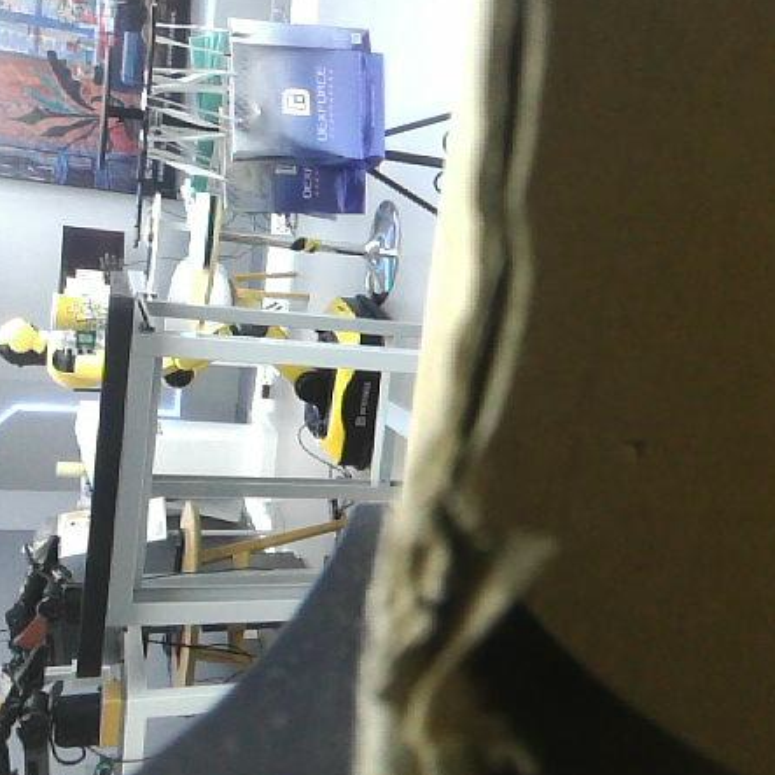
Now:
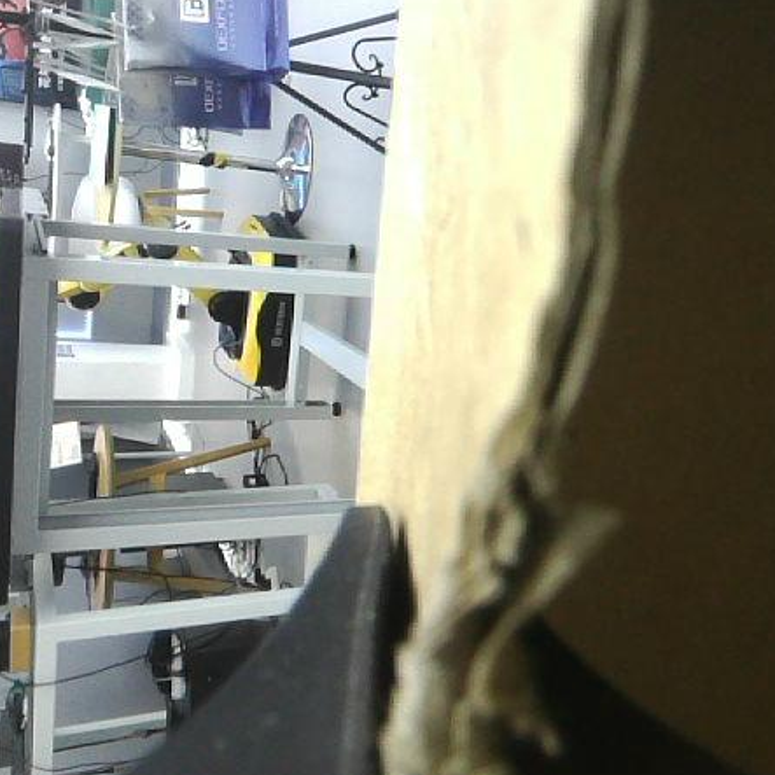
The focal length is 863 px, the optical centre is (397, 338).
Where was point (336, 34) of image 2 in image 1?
[430, 123]
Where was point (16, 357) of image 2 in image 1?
[122, 430]
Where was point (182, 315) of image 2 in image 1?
[267, 395]
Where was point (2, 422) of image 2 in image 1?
[104, 494]
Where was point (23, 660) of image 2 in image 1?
[112, 734]
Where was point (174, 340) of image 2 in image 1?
[257, 419]
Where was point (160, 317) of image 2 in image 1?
[245, 396]
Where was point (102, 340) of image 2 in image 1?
[189, 418]
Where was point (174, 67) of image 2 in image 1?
[276, 156]
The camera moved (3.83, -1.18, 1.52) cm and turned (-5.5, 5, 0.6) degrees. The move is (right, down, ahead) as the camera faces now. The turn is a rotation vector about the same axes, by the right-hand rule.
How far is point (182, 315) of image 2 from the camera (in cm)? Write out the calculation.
Same point in image 1: (267, 395)
Lens distortion: small
Without the rotation = (267, 395) rotated by (5.5, -5, -0.6) degrees = (189, 314)
Disparity in x = 189 − 182 = 7 px, too small to triangulate
Estimated depth ≈ 583.9 cm
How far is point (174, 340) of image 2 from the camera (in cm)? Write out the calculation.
Same point in image 1: (257, 419)
Lens distortion: small
Without the rotation = (257, 419) rotated by (5.5, -5, -0.6) degrees = (180, 338)
Disparity in x = 180 − 174 = 6 px, too small to triangulate
Estimated depth ≈ 594.9 cm
